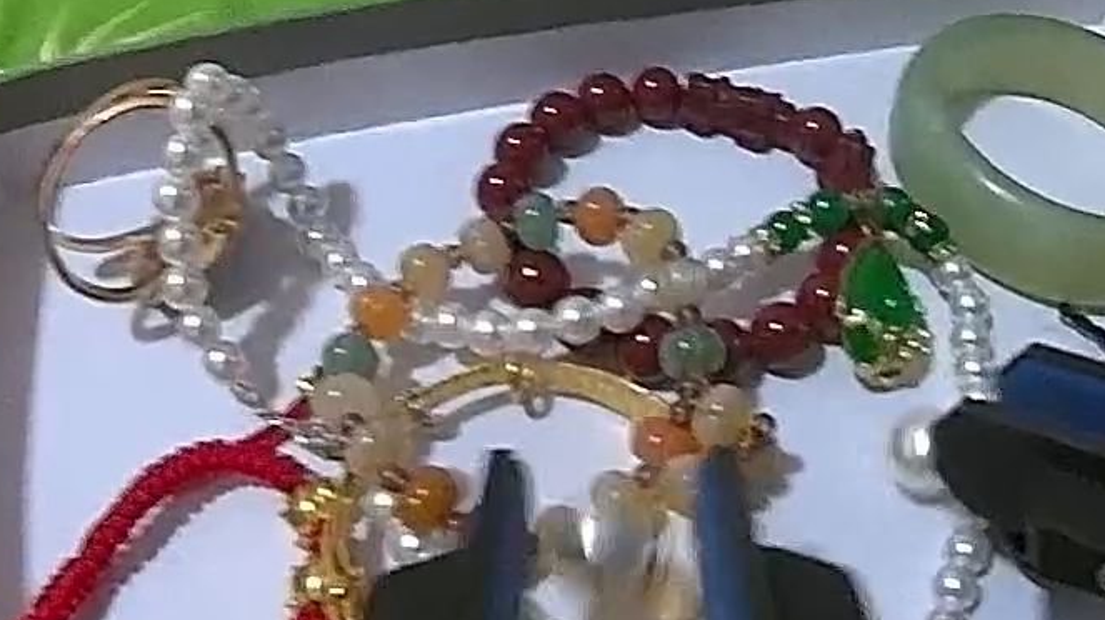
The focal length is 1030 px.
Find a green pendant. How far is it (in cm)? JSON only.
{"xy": [880, 319], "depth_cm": 17.2}
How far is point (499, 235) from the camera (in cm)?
17.8
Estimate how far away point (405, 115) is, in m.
0.214
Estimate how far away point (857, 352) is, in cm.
17.1
